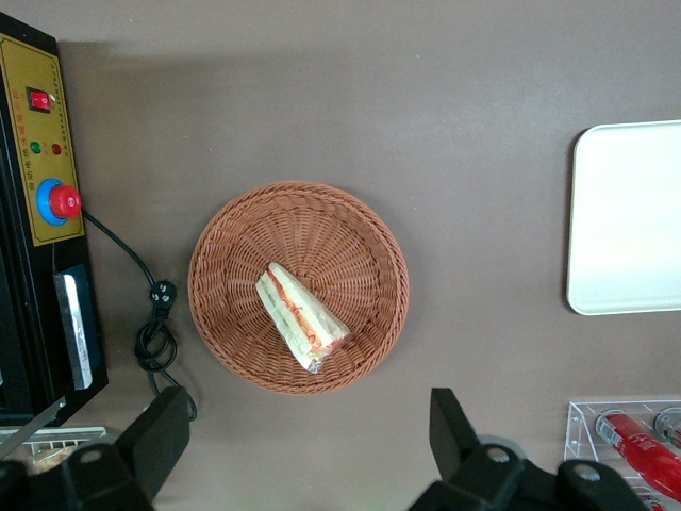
sandwich position in the image: (x=301, y=316)
finger alignment to the basket @ (x=361, y=229): right 1.5 in, up 1.2 in
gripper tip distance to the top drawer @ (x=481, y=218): not in the image
